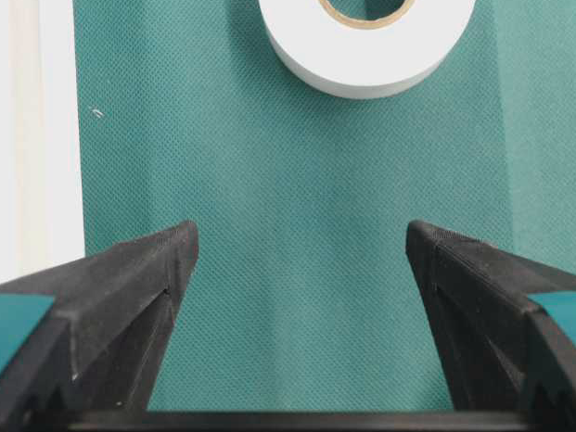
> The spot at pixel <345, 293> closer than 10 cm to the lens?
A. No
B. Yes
A.
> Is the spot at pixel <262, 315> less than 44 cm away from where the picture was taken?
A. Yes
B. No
A.
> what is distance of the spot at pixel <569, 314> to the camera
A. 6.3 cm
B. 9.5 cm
B.
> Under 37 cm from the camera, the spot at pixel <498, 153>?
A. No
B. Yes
B.
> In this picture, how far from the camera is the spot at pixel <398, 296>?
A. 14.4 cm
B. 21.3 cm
B.
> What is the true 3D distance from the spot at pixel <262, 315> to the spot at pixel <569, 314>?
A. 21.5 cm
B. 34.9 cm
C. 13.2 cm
C.
